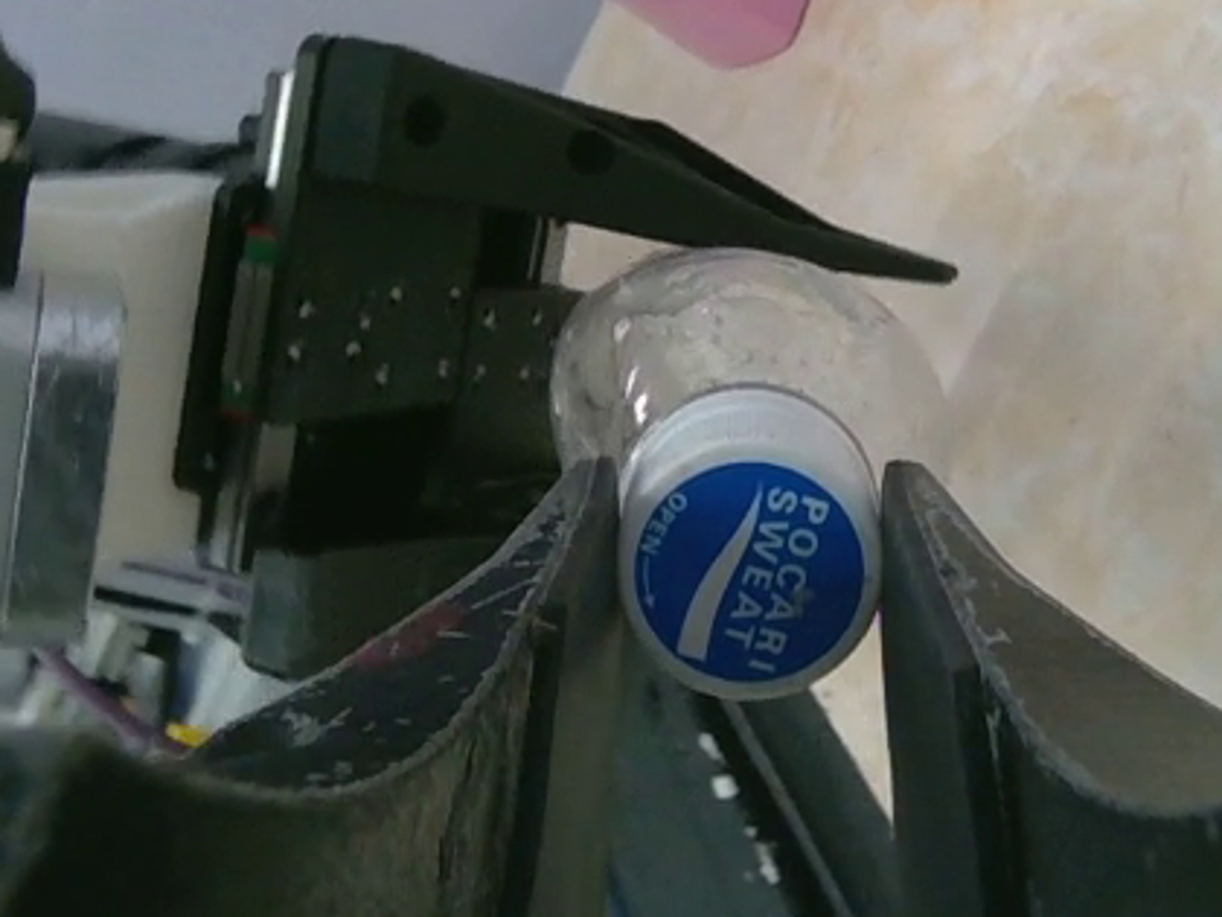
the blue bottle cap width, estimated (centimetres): 2.5
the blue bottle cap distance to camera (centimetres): 12.4
